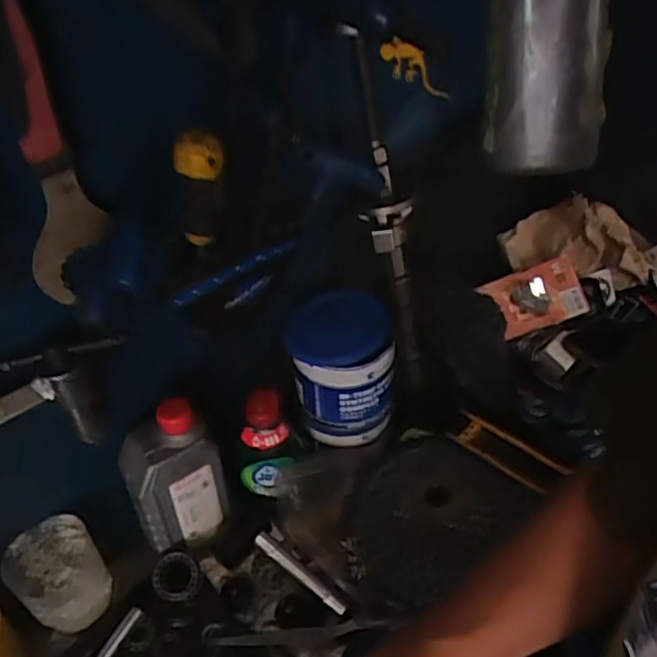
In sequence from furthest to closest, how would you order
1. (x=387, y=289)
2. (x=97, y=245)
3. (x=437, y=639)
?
(x=387, y=289), (x=97, y=245), (x=437, y=639)

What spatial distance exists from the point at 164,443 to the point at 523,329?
1.486ft

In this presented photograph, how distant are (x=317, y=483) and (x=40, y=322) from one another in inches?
12.18

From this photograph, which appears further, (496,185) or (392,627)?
(496,185)

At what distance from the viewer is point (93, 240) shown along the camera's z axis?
0.461 meters

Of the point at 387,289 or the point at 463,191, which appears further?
the point at 463,191

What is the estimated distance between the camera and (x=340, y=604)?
0.574 metres

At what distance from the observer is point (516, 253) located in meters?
0.810

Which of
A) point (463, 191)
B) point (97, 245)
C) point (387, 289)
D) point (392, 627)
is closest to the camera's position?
point (97, 245)

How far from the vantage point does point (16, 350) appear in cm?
45.4

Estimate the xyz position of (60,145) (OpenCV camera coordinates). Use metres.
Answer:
(-0.178, -0.121, 0.418)

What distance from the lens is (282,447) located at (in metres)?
0.610

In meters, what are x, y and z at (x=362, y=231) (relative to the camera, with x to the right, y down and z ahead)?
(0.032, -0.090, 0.587)

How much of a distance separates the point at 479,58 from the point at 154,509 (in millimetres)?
533

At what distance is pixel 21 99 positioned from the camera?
1.272 ft

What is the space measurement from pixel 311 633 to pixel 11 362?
0.336m

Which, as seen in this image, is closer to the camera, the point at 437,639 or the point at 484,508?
the point at 437,639

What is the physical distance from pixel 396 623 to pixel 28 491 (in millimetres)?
338

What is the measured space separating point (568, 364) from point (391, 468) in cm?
24.4

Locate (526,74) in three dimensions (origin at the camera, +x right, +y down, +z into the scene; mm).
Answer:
(101, -129, 321)

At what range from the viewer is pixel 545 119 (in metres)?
0.360

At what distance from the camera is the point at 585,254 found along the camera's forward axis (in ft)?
2.532

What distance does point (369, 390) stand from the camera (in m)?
0.598
